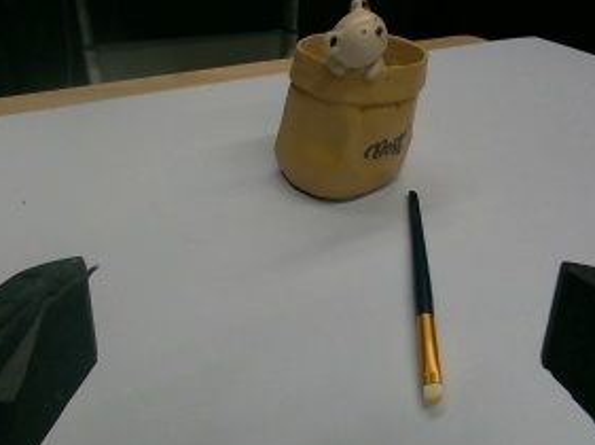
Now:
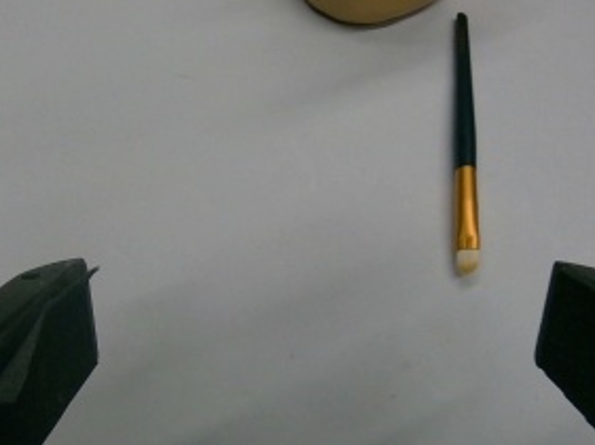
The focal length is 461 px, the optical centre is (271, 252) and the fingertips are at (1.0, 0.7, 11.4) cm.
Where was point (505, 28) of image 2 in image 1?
[447, 202]
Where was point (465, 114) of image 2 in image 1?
[421, 270]
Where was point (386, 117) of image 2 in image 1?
[356, 273]
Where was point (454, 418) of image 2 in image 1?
out of view
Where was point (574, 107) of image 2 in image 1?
[510, 263]
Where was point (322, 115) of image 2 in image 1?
[303, 272]
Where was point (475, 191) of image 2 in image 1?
[434, 334]
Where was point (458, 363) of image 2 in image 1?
out of view
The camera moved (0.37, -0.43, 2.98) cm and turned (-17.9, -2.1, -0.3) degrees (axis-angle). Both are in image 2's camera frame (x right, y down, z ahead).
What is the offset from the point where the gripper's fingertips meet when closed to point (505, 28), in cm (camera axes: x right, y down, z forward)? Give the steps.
Match in image 1: (447, 202)
Lens distortion: small
With the camera's turn undone = (447, 202) rotated by (17.9, 2.1, 0.3) degrees = (484, 45)
Disparity in x = 484 − 505 = -21 px
Pixels from centre = 484 − 271 = 213 px
Depth = (focal length × move right − pixels from centre × move ahead) ÷ disparity = (461 × 0.37 − 213 × 2.98) ÷ (-21) = (170.57 − 634.74) ÷ (-21) = -464.17 ÷ (-21) = 22.1 cm
Right of the camera ≈ 11.3 cm
Down from the camera ≈ -10.9 cm
From the fingertips = (right, down, depth) − fingertips = (11.3, -10.9, 22.1) − (1.0, 0.7, 11.4) = (10.3, -11.6, 10.7) cm
Between the fingers? no
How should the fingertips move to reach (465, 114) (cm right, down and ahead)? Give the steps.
Match in image 1: (421, 270)
Lens distortion: small
With the camera's turn undone = (421, 270) rotated by (17.9, 2.1, 0.3) degrees = (446, 123)
Disparity in x = 446 − 465 = -19 px
Pixels from centre = 446 − 271 = 175 px
Depth = (focal length × move right − pixels from centre × move ahead) ÷ disparity = (461 × 0.37 − 175 × 2.98) ÷ (-19) = (170.57 − 521.5) ÷ (-19) = -350.93 ÷ (-19) = 18.5 cm
Right of the camera = (x − centre x) × depth ÷ focal length = (465 − 271) × 18.5 ÷ 461 = 7.8 cm
Down from the camera = (y − centre y) × depth ÷ focal length = (114 − 252) × 18.5 ÷ 461 = -5.5 cm
From the fingertips = (right, down, depth) − fingertips = (7.8, -5.5, 18.5) − (1.0, 0.7, 11.4) = (6.8, -6.2, 7.1) cm
Between the fingers? no
